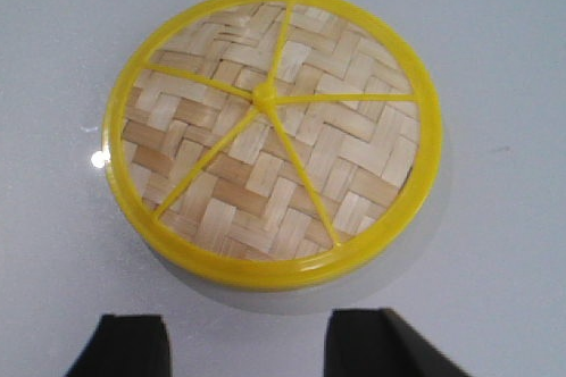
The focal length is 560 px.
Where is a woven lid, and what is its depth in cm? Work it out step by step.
Location: (272, 123)
Endpoints: (105, 139), (439, 139)
Span in pixels = 439 - 105 = 334 px
True span ≈ 21.9 cm
Distance = focal length × true span / span in pixels = 560 × 21.9 / 334 = 36.7 cm
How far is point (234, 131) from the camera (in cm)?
34.8
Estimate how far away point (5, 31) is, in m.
0.445
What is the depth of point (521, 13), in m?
0.413
